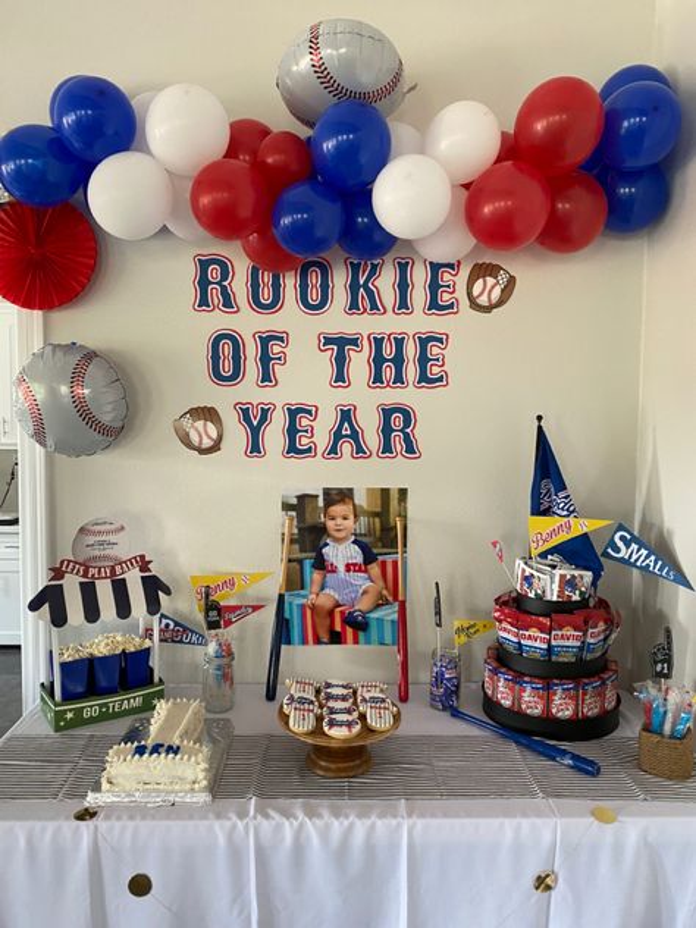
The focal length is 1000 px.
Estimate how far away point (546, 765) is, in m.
2.723
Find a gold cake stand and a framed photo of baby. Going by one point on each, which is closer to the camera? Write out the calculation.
Gold cake stand: at (338, 749), depth ~ 267.3 cm
Framed photo of baby: at (345, 566), depth ~ 326.3 cm
Depths: 267.3 < 326.3
Closer to the camera: gold cake stand
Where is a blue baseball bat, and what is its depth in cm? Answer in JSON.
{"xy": [535, 745], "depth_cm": 279.7}
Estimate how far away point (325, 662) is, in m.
3.297
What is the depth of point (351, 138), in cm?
272.0
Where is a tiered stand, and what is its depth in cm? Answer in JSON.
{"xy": [552, 674], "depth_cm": 286.1}
